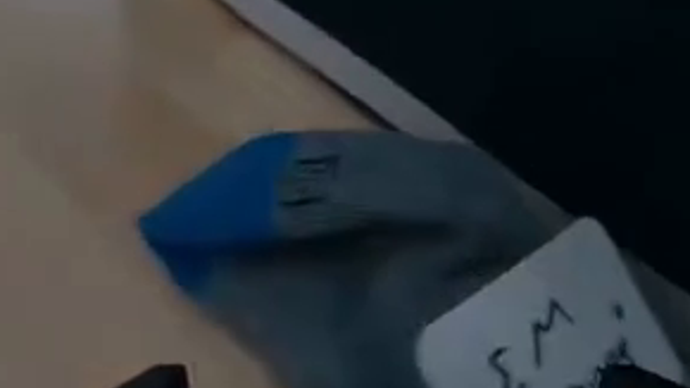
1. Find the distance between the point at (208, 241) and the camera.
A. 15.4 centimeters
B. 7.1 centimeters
A
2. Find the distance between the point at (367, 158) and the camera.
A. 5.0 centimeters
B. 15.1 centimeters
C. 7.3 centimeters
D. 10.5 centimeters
B
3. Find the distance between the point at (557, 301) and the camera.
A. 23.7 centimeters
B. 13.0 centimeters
B
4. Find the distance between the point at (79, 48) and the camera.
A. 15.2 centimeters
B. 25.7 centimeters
B
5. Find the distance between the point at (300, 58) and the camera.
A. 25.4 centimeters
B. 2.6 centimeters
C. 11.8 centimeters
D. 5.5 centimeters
A
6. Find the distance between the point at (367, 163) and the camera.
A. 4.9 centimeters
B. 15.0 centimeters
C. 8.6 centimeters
B
